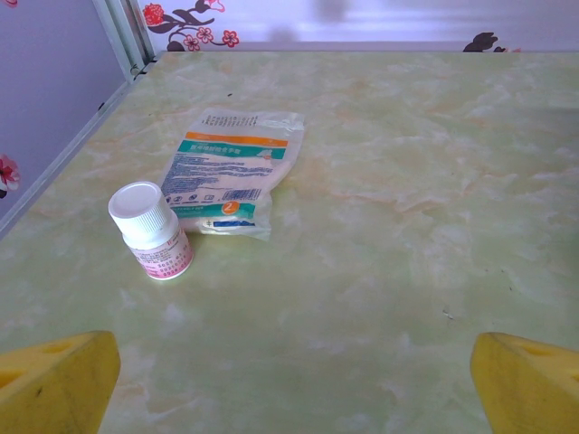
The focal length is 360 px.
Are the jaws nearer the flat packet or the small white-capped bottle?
the small white-capped bottle
